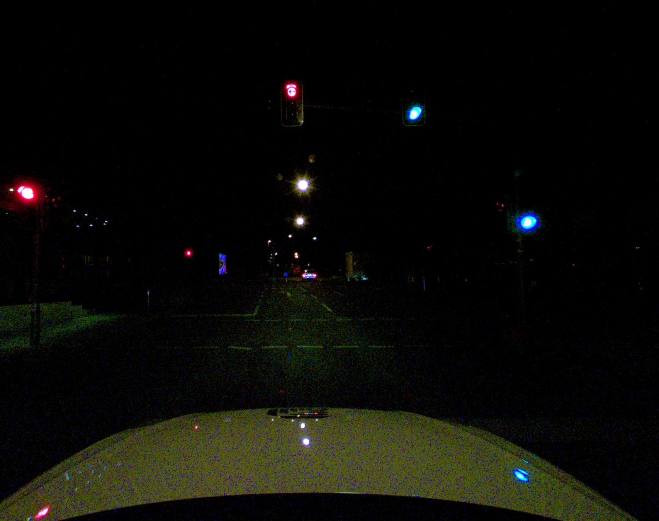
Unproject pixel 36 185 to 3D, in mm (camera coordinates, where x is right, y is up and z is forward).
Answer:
(-6226, 1567, 7410)

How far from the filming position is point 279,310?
13688mm

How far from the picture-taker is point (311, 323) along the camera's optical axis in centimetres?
1048

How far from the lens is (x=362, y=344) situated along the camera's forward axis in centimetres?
756

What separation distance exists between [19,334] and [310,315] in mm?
7787

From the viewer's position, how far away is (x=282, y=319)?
11.4 meters

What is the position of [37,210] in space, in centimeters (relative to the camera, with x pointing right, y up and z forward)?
(-593, 101, 707)

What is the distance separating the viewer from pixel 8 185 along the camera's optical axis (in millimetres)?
6855

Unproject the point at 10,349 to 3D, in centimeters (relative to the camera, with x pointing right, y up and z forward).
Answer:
(-612, -168, 660)

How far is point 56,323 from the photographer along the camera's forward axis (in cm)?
956

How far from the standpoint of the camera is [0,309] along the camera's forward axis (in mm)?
7804

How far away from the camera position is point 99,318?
10725mm

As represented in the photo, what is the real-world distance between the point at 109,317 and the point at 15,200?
4.32m

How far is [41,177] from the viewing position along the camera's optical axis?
8616 millimetres
